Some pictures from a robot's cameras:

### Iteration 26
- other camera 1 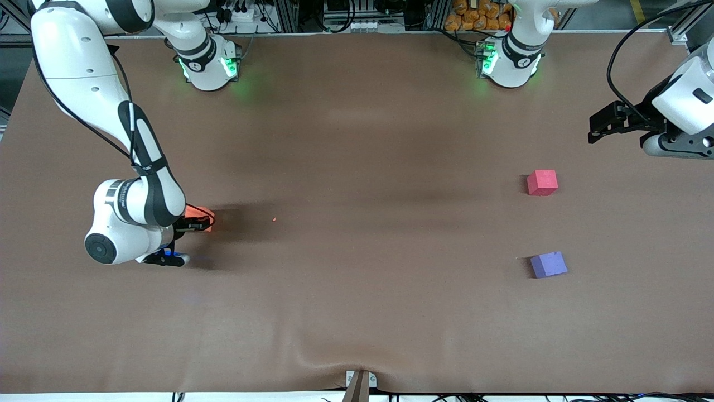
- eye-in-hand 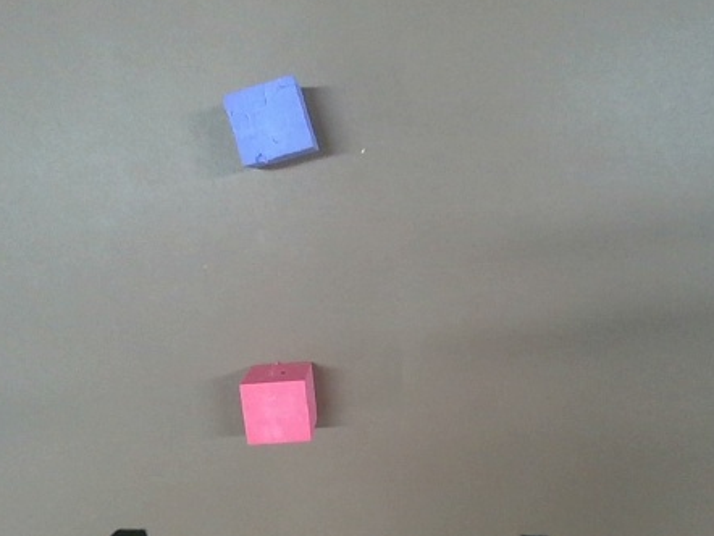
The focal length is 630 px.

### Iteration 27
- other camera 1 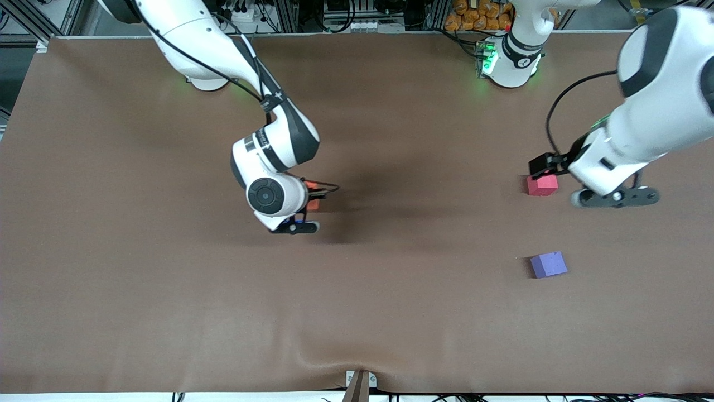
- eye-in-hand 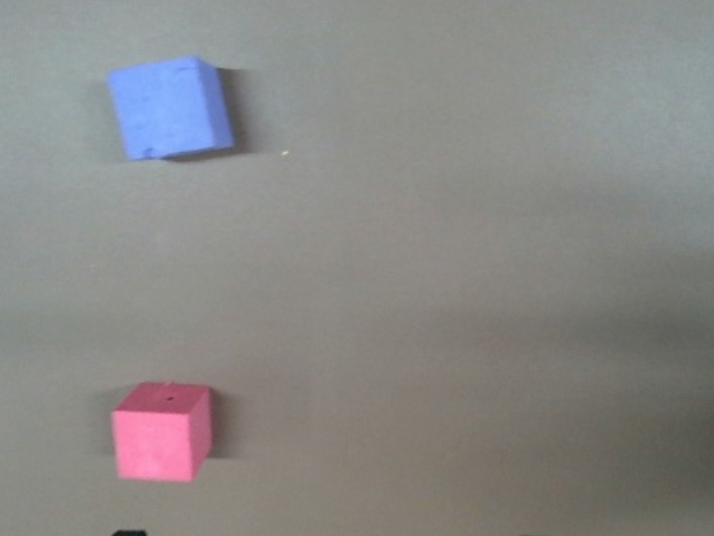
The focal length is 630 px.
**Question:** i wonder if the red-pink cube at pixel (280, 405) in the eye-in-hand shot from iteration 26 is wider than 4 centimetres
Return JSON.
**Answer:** {"estimate": true}

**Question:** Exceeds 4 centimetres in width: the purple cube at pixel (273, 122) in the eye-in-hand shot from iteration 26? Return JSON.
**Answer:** {"estimate": true}

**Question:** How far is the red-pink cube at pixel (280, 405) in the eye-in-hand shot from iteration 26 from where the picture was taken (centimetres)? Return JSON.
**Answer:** {"estimate_cm": 56.7}

